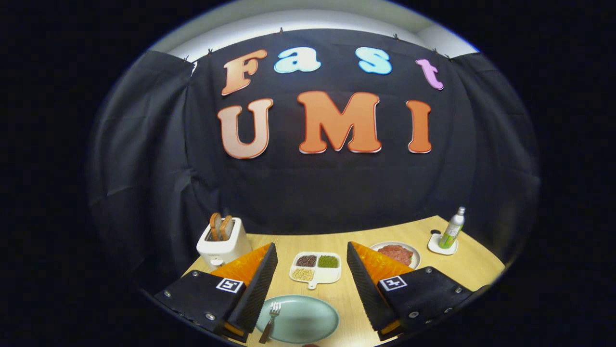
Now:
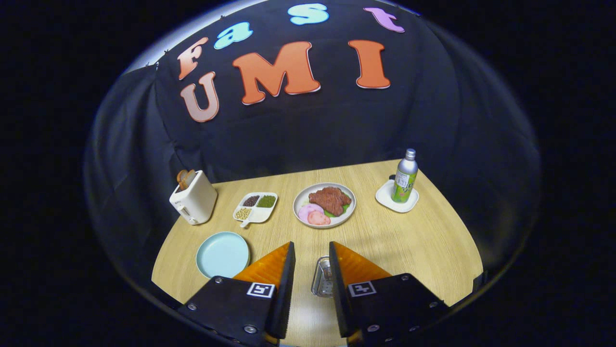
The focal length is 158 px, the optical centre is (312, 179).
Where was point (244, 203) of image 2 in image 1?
[298, 263]
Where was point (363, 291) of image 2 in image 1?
on the gripper
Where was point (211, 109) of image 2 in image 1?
[255, 146]
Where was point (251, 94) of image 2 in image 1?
[312, 142]
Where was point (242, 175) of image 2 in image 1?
[271, 227]
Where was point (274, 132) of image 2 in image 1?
[325, 187]
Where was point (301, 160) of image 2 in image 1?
[346, 218]
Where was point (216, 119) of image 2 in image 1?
[258, 159]
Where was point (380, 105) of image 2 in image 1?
[422, 168]
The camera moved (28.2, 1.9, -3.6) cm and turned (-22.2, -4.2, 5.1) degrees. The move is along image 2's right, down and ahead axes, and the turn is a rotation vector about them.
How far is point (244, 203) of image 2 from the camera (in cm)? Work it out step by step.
Same point in image 1: (298, 263)
Lens distortion: too large to triangulate
Depth by eye ~ 59.0 cm
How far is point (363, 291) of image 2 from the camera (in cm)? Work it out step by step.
Same point in image 1: it moves with the camera, so can't triangulate
Depth by eye ~ 5.9 cm
